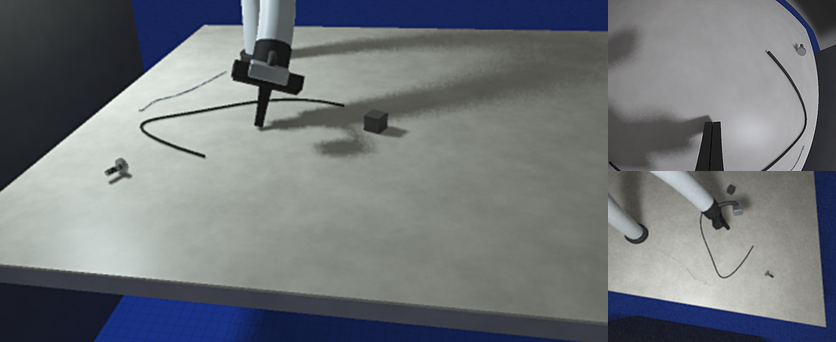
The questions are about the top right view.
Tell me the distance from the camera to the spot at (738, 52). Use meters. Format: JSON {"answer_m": 0.118}
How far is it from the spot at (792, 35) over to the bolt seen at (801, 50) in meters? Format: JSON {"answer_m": 0.056}
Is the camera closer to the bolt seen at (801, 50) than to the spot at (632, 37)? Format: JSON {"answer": false}
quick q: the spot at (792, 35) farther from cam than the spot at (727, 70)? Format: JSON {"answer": true}
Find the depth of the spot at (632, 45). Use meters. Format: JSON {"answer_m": 0.076}
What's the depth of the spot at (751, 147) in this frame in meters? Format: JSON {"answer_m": 0.106}
